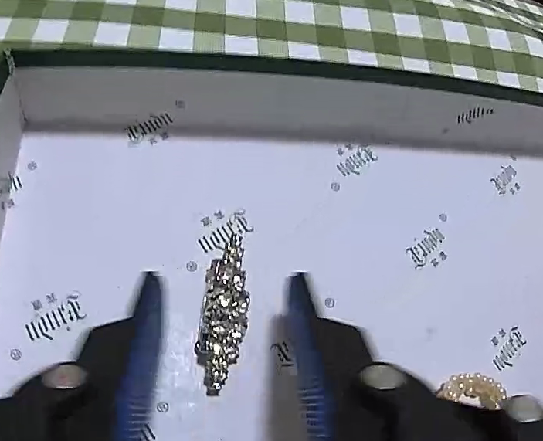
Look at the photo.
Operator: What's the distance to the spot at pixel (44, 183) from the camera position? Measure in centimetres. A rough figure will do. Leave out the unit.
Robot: 15
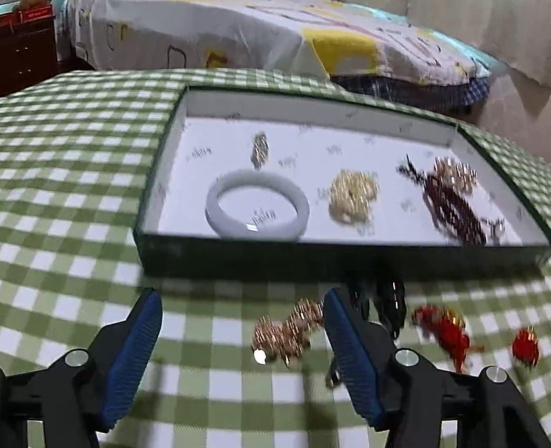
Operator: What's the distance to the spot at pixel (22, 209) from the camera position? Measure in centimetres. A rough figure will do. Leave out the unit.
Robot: 18
